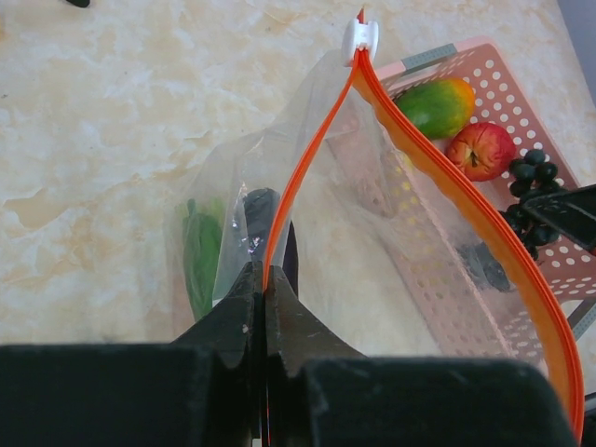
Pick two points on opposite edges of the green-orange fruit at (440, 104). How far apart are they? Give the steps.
Physical size ~ 6.4 cm
Endpoints: (421, 85), (463, 126)
Apparent size = sqrt((463 - 421)**2 + (126 - 85)**2) = 59 px
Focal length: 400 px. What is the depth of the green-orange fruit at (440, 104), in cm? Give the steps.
Depth = focal length * physical size / apparent size = 400 * 6.4 / 59 = 43.4 cm
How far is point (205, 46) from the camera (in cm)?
39.8
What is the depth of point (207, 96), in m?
0.383
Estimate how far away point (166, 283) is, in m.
0.325
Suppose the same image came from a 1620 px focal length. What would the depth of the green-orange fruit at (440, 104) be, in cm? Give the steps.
Depth = focal length * physical size / apparent size = 1620 * 6.4 / 59 = 175.7 cm
